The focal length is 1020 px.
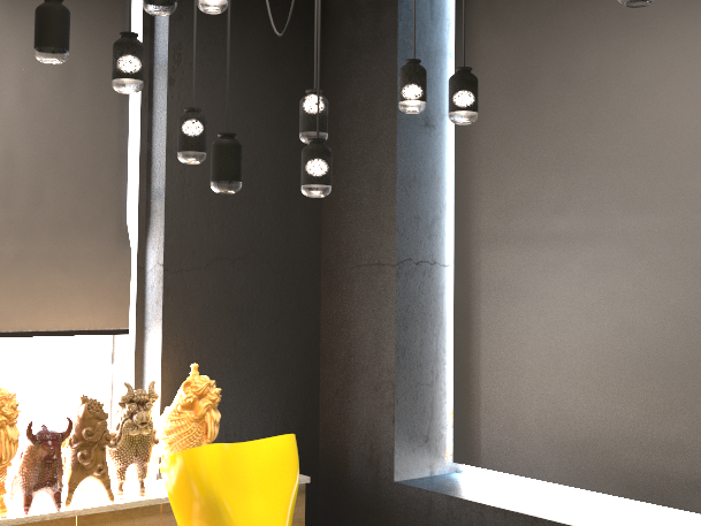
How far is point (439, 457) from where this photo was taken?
5.98 meters

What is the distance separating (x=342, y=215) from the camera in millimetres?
6149

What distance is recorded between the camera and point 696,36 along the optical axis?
15.8 ft

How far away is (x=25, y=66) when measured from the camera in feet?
17.4

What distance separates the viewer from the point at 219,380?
19.1 ft

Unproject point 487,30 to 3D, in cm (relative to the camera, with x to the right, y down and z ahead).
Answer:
(79, -134, 584)

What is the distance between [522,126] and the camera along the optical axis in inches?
222

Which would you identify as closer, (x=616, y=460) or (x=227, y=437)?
(x=616, y=460)

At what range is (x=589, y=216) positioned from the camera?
528cm

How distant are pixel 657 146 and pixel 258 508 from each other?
2562 millimetres

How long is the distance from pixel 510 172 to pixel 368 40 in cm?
116

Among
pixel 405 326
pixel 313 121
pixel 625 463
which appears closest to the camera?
pixel 313 121

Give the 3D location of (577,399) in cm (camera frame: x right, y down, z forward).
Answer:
(117, 70, 533)

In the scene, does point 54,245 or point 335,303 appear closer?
point 54,245

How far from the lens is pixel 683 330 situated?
4866 millimetres

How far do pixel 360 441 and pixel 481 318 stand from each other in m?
1.01

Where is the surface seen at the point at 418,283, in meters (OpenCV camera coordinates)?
(0.39, 0.12, 5.88)

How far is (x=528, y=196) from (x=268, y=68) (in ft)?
5.67

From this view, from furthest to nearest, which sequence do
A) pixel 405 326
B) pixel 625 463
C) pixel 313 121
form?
pixel 405 326 → pixel 625 463 → pixel 313 121

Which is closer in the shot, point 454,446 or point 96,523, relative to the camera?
point 96,523

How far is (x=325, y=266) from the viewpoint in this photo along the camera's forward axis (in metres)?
6.27

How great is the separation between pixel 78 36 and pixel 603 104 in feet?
9.30

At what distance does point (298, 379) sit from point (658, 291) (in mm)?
2244
